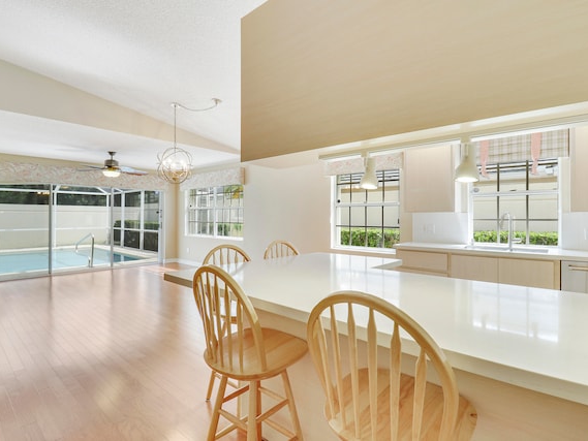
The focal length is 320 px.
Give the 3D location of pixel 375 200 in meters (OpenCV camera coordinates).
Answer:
(1.17, -0.28, 4.53)

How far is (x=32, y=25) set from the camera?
2.95 metres

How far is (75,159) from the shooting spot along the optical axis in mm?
6493

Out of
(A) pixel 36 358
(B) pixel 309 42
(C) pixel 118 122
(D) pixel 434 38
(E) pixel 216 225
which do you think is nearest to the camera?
(D) pixel 434 38

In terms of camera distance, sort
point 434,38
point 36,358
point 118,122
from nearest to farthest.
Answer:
point 434,38
point 36,358
point 118,122

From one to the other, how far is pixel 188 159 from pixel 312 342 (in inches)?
237

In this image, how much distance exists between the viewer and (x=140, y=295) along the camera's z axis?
4.88 meters

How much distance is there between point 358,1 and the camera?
1.38 meters

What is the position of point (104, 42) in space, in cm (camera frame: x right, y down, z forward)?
(-185, -174, 310)

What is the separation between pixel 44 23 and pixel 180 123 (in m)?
2.15

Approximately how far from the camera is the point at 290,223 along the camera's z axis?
547 centimetres

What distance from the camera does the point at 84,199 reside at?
7.10m

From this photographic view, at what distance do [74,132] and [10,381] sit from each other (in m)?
3.43

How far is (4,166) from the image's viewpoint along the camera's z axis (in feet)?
18.9

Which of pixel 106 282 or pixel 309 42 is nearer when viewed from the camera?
pixel 309 42

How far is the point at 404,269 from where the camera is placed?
3582mm

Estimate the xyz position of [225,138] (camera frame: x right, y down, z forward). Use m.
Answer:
(-1.16, -1.39, 5.40)

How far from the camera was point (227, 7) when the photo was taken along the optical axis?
2.50 m

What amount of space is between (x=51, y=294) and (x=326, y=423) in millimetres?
5220

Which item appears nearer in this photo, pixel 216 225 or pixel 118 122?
pixel 118 122

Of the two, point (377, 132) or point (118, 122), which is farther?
point (118, 122)

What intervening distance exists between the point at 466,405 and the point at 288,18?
1.81m

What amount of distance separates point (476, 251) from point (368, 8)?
2608mm
